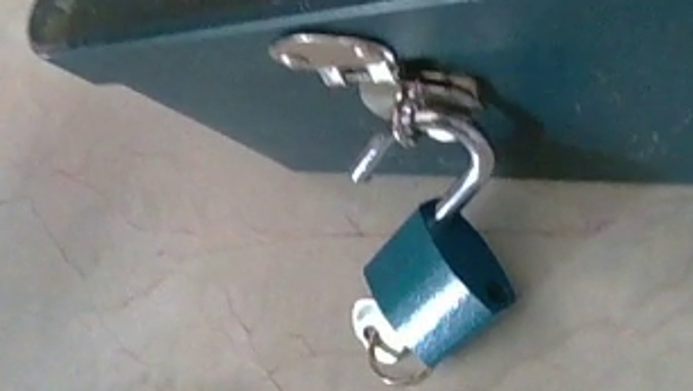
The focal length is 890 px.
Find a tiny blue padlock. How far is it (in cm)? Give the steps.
Pixel: (436, 279)
Edge pixels: (389, 239), (506, 275)
Span in the image = √((506 - 389)² + (275 - 239)²) = 122 px
Physical span ≈ 2.3 cm
Depth = focal length · physical span / span in the image = 890 · 2.3 / 122 = 16.8 cm
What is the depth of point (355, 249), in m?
0.207
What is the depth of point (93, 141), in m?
0.308
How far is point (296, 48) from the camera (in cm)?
13.3
